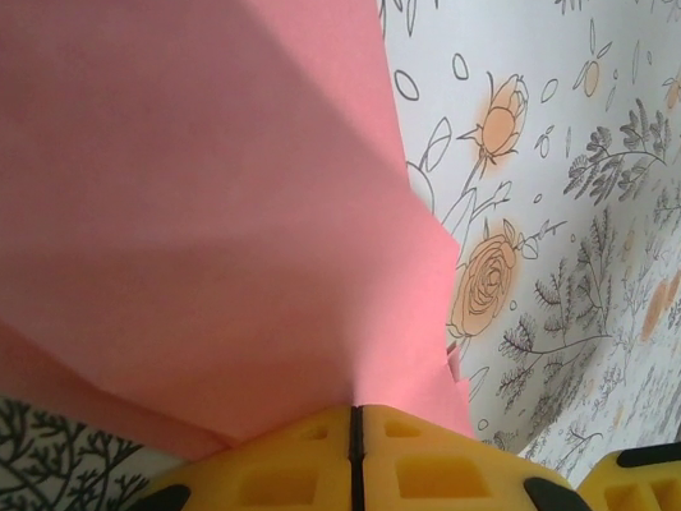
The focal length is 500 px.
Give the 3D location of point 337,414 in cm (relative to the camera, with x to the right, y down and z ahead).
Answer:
(0.0, 2.7, 8.4)

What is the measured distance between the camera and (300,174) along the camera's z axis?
0.067 metres

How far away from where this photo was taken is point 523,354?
0.503 feet

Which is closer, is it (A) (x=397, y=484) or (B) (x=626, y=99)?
(A) (x=397, y=484)

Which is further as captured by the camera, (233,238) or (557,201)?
(557,201)

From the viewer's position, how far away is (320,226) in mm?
72

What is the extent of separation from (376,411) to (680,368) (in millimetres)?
484

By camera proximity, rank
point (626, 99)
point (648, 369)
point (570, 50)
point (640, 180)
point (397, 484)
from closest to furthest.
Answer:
point (397, 484), point (570, 50), point (626, 99), point (640, 180), point (648, 369)

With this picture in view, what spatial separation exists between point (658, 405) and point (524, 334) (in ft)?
1.161

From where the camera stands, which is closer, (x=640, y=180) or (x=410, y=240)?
(x=410, y=240)

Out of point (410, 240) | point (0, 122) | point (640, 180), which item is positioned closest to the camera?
point (0, 122)

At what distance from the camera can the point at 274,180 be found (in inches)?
2.54

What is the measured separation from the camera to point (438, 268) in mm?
99

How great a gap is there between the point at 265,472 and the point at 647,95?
0.179m

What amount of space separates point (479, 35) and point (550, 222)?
0.219ft

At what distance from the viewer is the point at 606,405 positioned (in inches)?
10.32

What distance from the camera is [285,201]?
0.218ft

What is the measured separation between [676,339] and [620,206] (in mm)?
266

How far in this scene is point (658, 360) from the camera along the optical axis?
34.9 cm

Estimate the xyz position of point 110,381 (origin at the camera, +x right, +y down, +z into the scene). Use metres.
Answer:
(-0.027, 0.015, 0.058)

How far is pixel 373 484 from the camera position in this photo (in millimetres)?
63

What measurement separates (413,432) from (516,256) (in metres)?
0.069

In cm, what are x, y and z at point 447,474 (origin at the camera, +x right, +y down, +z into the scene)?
(1.5, 3.1, 7.1)
